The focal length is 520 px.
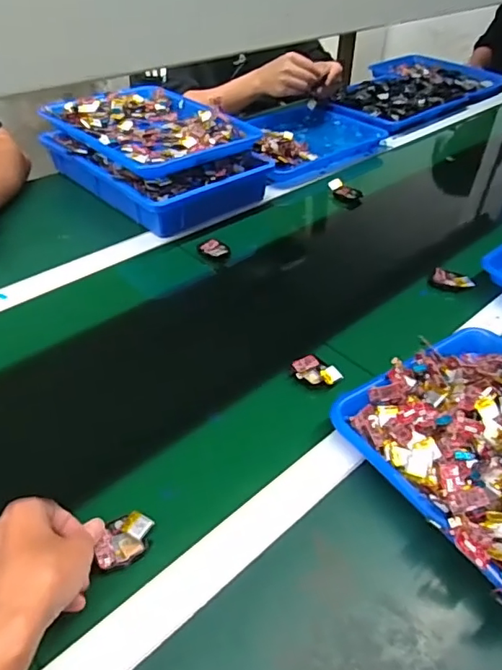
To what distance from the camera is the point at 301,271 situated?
2.46 m

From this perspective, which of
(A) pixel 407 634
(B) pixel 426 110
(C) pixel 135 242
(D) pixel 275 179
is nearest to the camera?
(A) pixel 407 634

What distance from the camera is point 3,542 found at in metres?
0.34

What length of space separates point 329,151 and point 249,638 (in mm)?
932

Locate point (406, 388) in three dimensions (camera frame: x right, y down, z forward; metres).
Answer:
(0.155, 0.054, 0.522)

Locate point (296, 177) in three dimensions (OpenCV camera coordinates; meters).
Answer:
(0.085, -0.294, 0.976)

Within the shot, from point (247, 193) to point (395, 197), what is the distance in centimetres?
139.3

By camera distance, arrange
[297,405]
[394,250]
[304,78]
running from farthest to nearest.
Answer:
[394,250] > [304,78] > [297,405]

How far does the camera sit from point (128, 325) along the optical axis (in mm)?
1257

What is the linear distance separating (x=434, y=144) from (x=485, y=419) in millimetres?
1561

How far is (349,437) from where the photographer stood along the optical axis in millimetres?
487

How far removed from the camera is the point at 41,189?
0.92 metres

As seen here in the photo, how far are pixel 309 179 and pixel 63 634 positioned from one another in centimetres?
82.1

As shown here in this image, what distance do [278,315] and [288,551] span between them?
1160 millimetres

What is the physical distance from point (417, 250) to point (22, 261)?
5.330 feet

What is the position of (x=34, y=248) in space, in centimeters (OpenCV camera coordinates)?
(-31.3, -12.4, 75.6)

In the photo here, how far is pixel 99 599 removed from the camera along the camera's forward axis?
397mm

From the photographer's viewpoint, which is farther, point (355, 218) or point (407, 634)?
point (355, 218)

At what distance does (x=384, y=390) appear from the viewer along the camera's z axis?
1.720 ft

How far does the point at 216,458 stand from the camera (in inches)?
19.51

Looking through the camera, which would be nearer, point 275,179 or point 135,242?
point 135,242

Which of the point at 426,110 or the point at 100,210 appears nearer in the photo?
the point at 100,210

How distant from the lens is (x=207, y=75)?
3.811 ft
